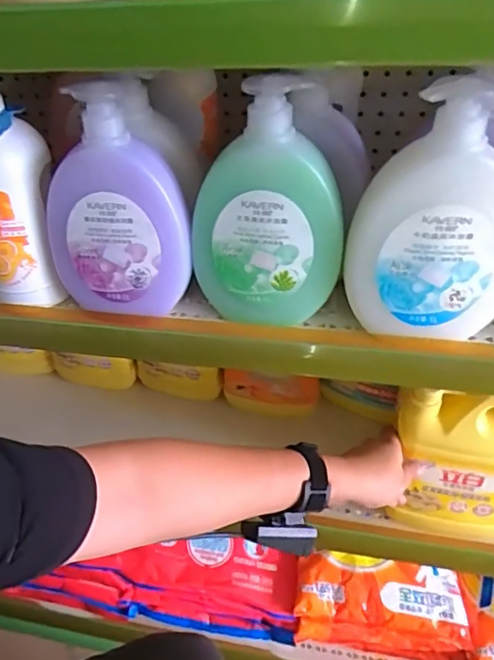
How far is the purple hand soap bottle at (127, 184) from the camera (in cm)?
51.5
